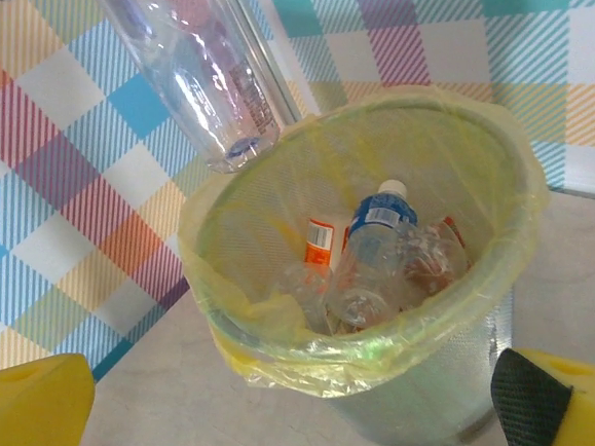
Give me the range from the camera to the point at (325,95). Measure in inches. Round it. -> ~30in
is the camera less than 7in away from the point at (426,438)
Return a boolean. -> False
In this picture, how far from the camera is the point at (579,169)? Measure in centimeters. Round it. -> ~54cm
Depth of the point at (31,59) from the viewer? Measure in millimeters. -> ~539mm
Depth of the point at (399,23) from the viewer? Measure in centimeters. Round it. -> ~56cm
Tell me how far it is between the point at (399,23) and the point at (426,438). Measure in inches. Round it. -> ~20in
